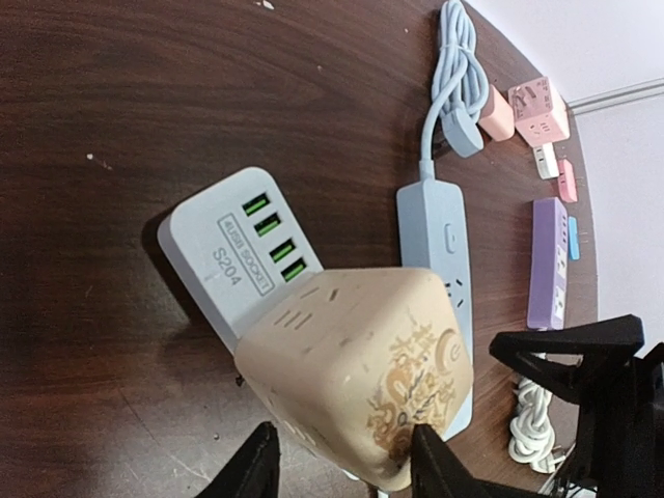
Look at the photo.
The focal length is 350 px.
For the adapter at <547, 270> and the white power strip at <233, 241>, which is closer to the gripper's fingertips? the white power strip
For the beige cube plug at <358, 358>, the stationary target, which direction must the white power strip at <233, 241> be moved horizontally in the image? right
If the robot picked up the adapter at <547, 270> and set it down at the beige cube plug at <358, 358>, would the object move farther from the camera or closer to the camera? closer
Is the white power strip at <233, 241> down or up from the beige cube plug at <358, 358> as it appears in the image? up
